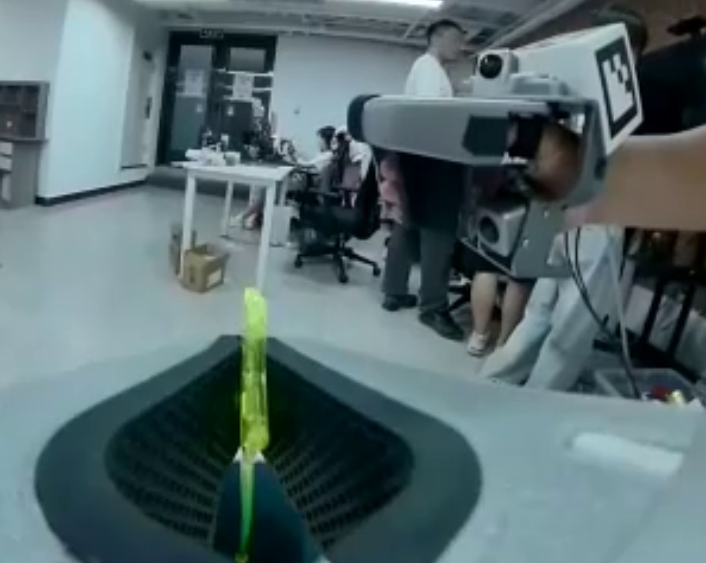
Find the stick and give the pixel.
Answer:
(253, 381)

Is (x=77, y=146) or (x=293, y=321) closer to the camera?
(x=293, y=321)

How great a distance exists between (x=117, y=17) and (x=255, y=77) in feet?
6.447

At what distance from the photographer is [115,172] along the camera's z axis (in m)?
3.819

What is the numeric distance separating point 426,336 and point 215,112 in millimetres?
3777

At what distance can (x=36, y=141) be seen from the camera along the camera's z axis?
2449mm

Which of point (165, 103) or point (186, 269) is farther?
point (165, 103)

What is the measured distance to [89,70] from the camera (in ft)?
8.855

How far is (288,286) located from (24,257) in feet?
6.265

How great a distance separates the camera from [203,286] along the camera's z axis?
2.146 m

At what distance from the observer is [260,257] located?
2272 mm

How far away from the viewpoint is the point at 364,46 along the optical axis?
4113 millimetres

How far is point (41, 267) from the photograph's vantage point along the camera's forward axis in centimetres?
181.4

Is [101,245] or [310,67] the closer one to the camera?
[101,245]

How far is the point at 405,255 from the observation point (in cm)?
257.0

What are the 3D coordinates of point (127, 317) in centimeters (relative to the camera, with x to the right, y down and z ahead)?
(-116.9, 25.5, 171.7)

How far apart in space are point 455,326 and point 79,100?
4112 mm

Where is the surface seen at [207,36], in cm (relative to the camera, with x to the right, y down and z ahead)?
(-179.7, -318.3, 368.4)
